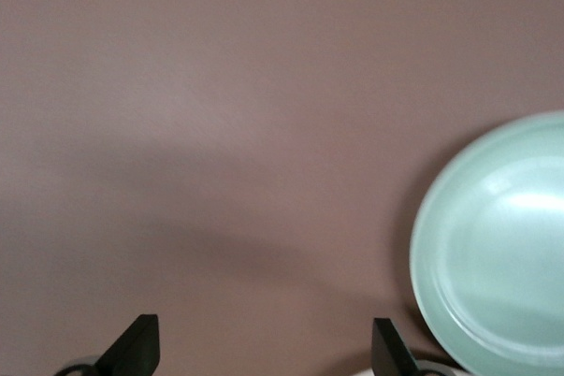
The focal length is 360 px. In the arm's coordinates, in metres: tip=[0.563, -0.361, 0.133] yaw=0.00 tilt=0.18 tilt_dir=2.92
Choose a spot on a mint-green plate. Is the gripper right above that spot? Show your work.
Mint-green plate: at (498, 237)
Where the gripper would land: (306, 265)
Error right in the picture ≈ 0.144 m
Error up in the picture ≈ 0.026 m
Picture right, in the arm's axes = (cos(yaw), sin(yaw)) = (cos(0.00), sin(0.00)) = (1.000, 0.000)
Picture up, in the arm's axes = (-sin(yaw), cos(yaw)) = (0.000, 1.000)
Move = error right × picture right + error up × picture up = 0.144 × (1.000, 0.000) + 0.026 × (0.000, 1.000) = (0.144, 0.026) m
Goal = tip + move = (0.563, -0.361) + (0.144, 0.026) = (0.707, -0.335) m
Length of the move = √(0.144² + 0.026²) = 0.146 m
Lined up (within 0.02 m)? 0.146 ≥ 0.02, so no
